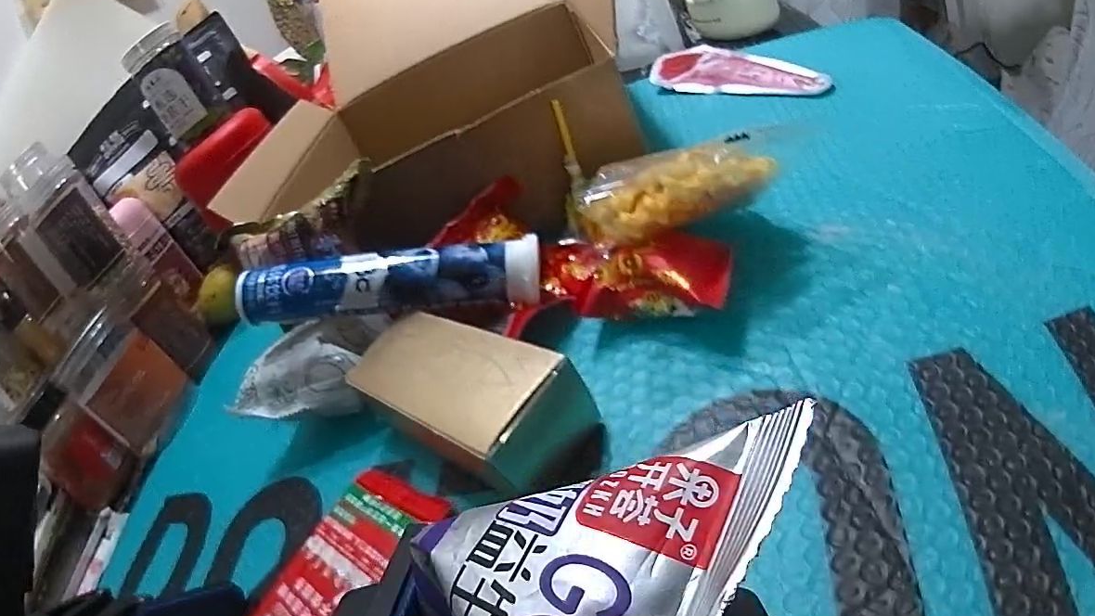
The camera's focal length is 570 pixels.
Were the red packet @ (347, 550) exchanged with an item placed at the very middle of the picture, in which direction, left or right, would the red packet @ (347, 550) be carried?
right
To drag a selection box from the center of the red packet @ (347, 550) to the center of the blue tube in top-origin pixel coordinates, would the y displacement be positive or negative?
negative
